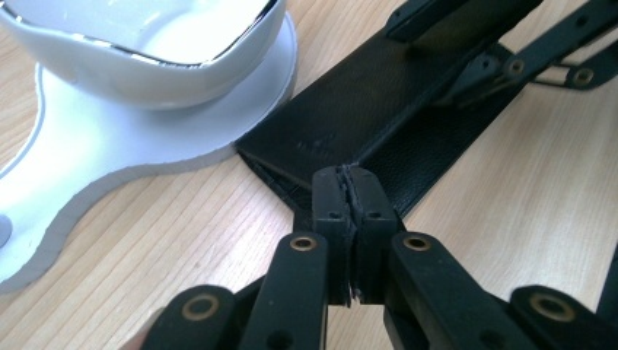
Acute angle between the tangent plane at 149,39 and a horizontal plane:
9°
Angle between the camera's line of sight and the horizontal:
68°
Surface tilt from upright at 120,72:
4°
